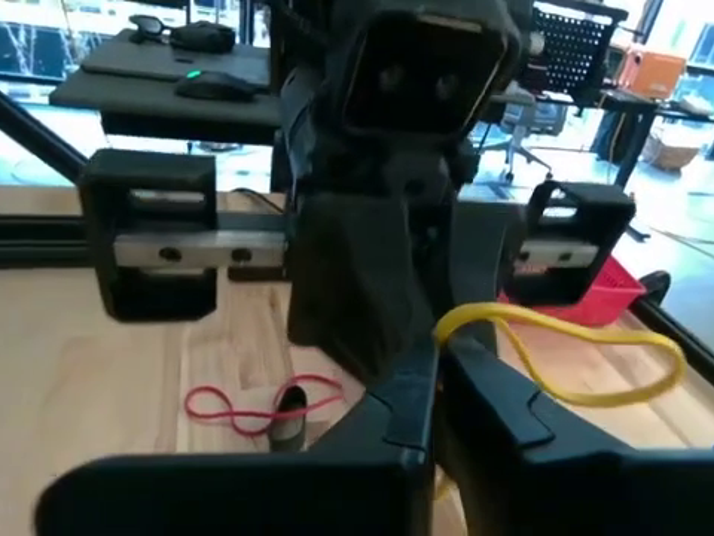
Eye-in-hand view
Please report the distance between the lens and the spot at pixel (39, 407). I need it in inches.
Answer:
13.8 inches.
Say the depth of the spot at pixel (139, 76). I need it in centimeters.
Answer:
84.0 centimeters.
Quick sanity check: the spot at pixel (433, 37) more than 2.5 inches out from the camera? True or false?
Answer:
True.
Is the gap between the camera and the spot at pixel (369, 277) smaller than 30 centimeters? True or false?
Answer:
True.
